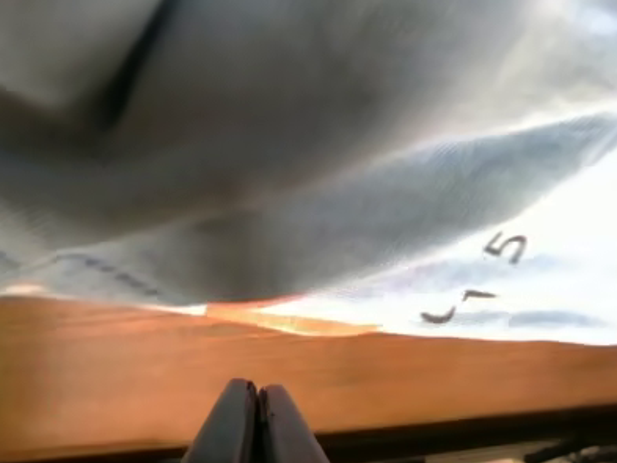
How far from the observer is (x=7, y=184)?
0.236 ft

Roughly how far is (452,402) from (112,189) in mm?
277

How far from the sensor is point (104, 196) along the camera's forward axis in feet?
0.250

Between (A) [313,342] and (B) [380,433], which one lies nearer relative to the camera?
(A) [313,342]

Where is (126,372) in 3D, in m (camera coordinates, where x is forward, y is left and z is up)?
(0.170, 0.062, -0.048)

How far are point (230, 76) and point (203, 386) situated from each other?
157 mm

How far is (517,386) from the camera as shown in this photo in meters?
0.304

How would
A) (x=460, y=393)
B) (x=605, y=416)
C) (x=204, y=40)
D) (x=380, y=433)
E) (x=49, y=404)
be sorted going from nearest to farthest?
(x=204, y=40) < (x=49, y=404) < (x=460, y=393) < (x=380, y=433) < (x=605, y=416)

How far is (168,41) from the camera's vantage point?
0.063 metres

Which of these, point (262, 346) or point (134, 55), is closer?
point (134, 55)

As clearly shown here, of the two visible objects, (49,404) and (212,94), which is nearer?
(212,94)

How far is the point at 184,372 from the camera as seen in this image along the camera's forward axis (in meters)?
0.181

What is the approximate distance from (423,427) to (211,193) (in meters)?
0.309

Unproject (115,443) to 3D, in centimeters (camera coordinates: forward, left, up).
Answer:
(23.8, 9.3, -10.2)

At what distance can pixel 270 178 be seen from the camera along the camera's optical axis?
0.078 meters

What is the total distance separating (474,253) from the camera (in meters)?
0.146

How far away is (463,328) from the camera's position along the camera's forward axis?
0.174 metres

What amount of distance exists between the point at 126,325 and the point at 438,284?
0.298ft

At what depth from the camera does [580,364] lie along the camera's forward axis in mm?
288

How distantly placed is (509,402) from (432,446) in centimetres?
5.7

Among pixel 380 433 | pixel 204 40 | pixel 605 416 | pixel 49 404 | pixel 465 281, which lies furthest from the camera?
pixel 605 416

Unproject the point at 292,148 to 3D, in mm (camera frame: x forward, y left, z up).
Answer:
(75, 2, 12)

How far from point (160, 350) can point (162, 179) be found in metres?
0.100
